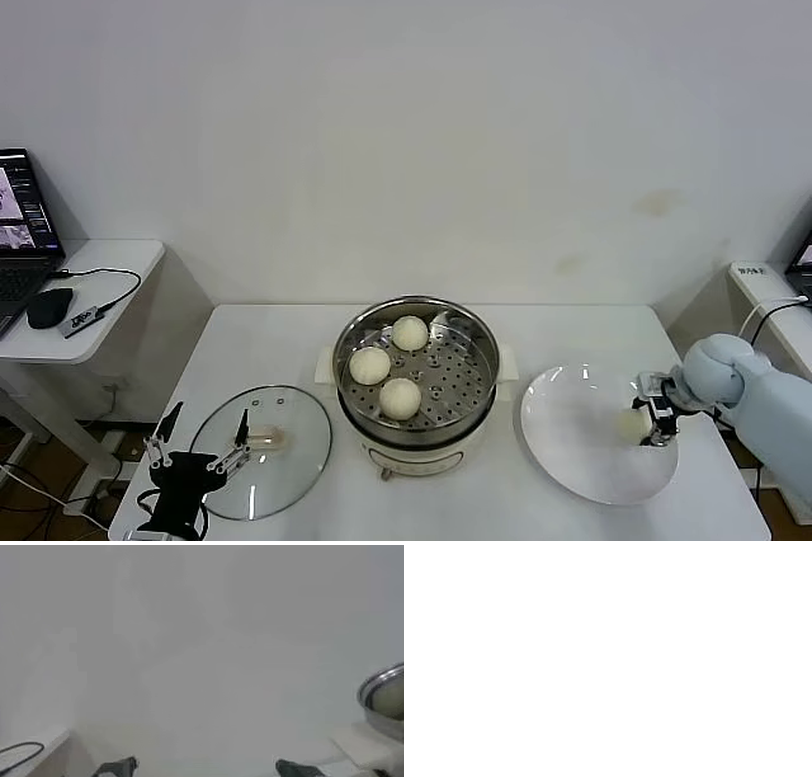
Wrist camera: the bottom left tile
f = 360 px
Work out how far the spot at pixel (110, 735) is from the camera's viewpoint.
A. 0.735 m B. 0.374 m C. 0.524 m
A
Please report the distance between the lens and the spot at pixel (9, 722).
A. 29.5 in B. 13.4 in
A
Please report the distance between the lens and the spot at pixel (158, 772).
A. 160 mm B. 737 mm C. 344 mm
B
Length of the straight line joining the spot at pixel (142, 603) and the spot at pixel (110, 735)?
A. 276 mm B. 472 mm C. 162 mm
A
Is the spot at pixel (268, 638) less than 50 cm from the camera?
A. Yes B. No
B
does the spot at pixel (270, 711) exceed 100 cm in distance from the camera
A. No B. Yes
A
